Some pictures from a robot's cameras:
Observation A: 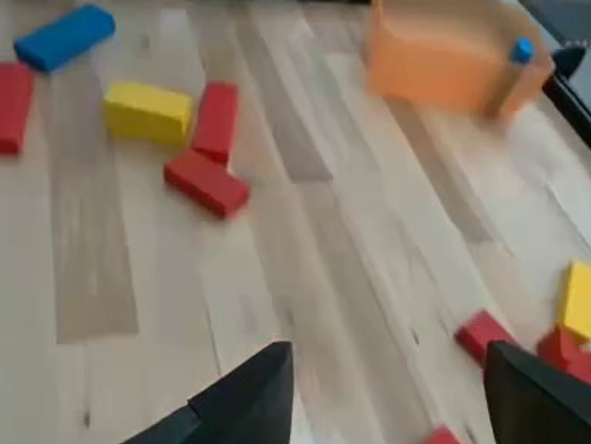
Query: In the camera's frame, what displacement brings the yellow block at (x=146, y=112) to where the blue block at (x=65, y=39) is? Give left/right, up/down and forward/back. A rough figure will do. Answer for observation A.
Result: Left by 9 cm, up by 8 cm, forward by 4 cm
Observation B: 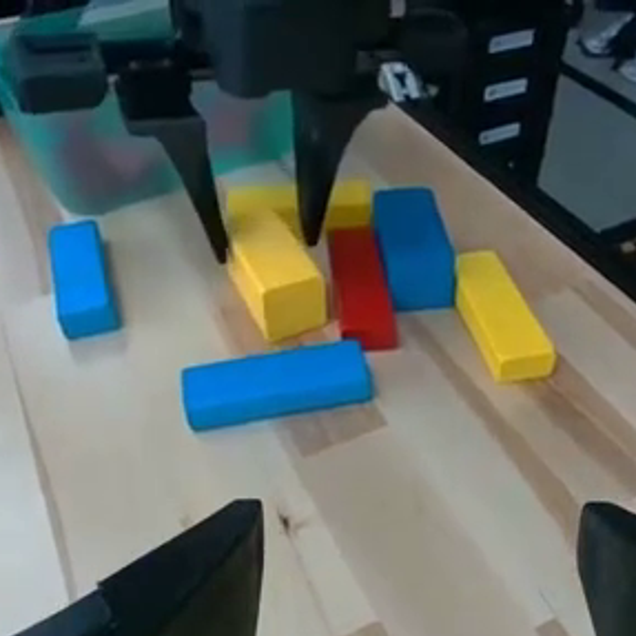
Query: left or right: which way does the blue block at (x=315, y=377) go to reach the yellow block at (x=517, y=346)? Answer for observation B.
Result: Right
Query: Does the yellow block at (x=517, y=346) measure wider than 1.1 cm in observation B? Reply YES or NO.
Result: YES
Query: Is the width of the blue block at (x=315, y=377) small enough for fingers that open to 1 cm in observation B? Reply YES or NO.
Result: NO
